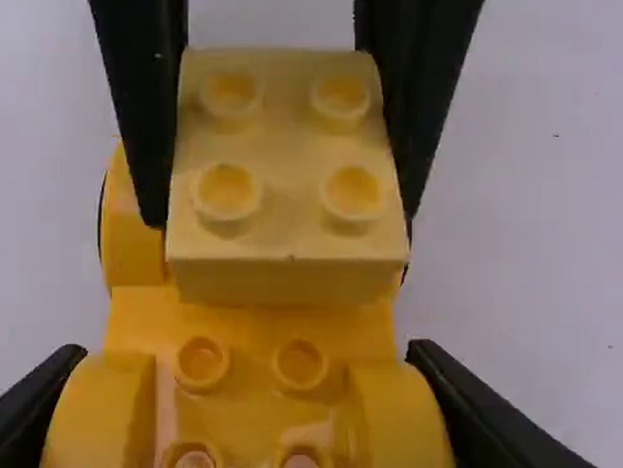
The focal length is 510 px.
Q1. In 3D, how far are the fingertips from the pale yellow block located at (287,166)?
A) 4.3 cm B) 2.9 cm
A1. A)

